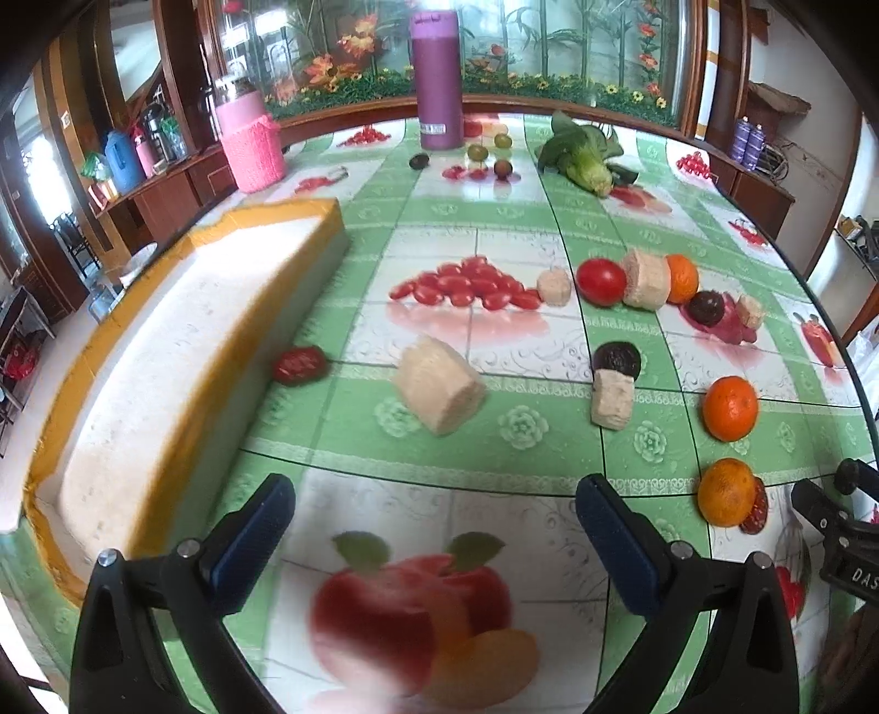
- distance from camera to the dark passion fruit: 5.8 in
- the red date est. width: 0.8 in
- camera depth of the tomato: 6.9 in
